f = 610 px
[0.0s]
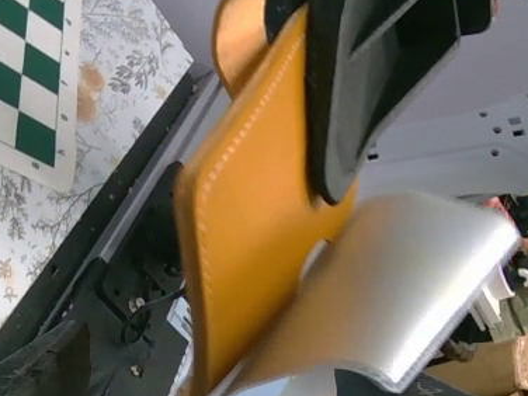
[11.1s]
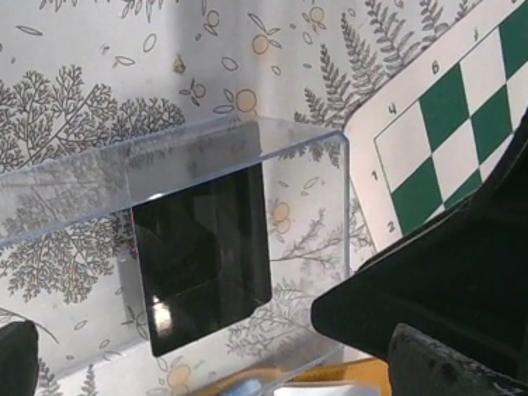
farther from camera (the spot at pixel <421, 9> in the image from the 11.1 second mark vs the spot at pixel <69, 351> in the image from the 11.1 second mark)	The spot at pixel <421, 9> in the image from the 11.1 second mark
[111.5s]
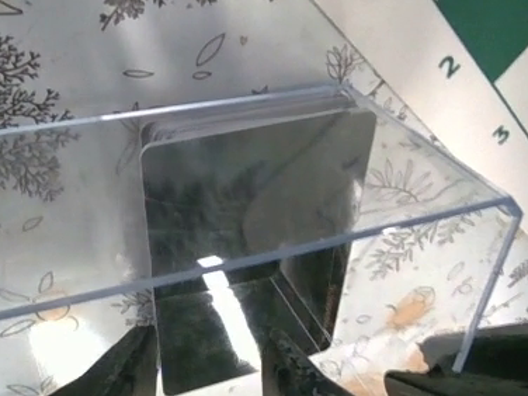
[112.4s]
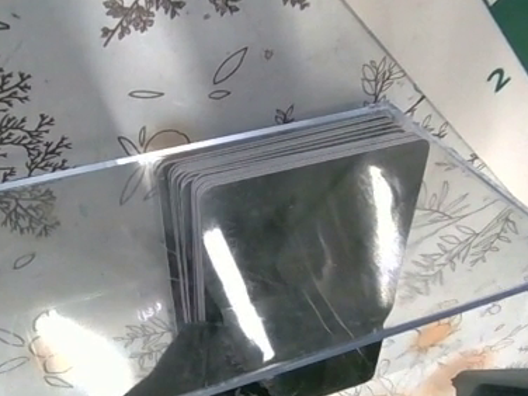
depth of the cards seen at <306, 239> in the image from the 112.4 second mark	13 cm
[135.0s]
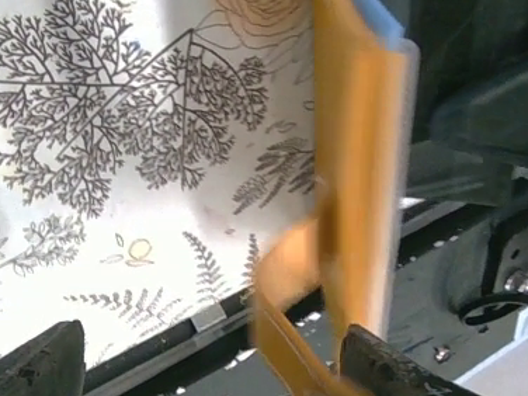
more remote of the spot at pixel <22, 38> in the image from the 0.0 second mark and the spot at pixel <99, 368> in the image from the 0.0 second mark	The spot at pixel <22, 38> in the image from the 0.0 second mark
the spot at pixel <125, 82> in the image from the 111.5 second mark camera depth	14 cm
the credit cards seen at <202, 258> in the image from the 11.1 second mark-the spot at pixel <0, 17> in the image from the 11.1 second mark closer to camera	The spot at pixel <0, 17> in the image from the 11.1 second mark
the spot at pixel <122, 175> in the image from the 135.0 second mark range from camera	17 cm
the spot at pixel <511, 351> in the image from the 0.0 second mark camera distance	319 cm
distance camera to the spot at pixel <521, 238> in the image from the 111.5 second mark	24 cm
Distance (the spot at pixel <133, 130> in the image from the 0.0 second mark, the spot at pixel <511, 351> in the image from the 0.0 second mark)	309 cm
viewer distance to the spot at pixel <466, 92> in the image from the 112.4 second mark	15 cm
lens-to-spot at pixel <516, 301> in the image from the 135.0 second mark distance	30 cm
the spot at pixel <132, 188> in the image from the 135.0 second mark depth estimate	18 cm
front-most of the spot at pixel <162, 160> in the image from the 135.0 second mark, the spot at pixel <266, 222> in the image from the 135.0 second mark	The spot at pixel <162, 160> in the image from the 135.0 second mark
